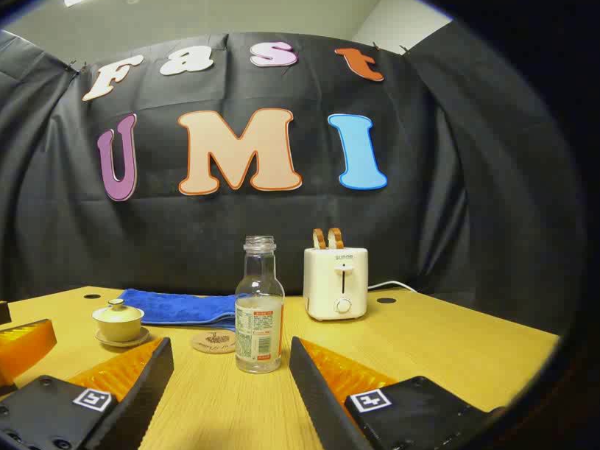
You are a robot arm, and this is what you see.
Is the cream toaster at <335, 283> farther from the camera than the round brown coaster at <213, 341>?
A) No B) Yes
B)

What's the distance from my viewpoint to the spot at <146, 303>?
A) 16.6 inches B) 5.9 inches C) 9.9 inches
A)

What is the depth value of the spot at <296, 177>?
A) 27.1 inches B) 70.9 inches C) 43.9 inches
A)

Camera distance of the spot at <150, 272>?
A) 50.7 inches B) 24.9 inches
B)

